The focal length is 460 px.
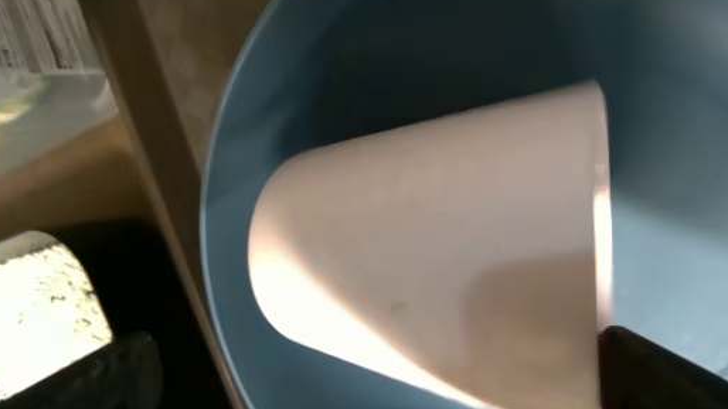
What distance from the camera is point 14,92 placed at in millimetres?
153

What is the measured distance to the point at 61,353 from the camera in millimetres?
257

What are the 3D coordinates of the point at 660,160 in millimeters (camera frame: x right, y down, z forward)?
(84, -12, 128)

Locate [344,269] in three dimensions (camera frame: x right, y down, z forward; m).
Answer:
(-0.004, 0.014, 0.099)

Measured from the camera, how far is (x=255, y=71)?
0.12 meters

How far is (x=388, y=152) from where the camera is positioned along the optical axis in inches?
4.05

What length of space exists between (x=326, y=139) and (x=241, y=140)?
2.9 centimetres

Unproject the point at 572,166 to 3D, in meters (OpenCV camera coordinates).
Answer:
(0.038, -0.007, 0.082)

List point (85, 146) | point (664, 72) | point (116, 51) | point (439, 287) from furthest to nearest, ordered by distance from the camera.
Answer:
point (85, 146), point (116, 51), point (664, 72), point (439, 287)

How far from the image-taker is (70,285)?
0.24 meters

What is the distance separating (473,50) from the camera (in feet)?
0.44

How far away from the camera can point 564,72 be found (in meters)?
0.13

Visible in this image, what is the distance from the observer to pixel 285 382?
12.7 centimetres

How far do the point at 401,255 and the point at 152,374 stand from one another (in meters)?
0.06

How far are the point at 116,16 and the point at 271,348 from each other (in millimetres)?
146

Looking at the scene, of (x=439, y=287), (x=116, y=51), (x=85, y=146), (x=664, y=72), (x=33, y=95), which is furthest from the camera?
(x=85, y=146)

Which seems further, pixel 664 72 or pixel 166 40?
pixel 166 40

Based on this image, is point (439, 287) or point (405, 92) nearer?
point (439, 287)

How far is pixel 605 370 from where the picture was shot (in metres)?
0.09

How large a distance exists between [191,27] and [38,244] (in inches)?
5.93

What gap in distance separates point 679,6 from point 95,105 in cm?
20.8

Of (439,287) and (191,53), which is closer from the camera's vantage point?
(439,287)
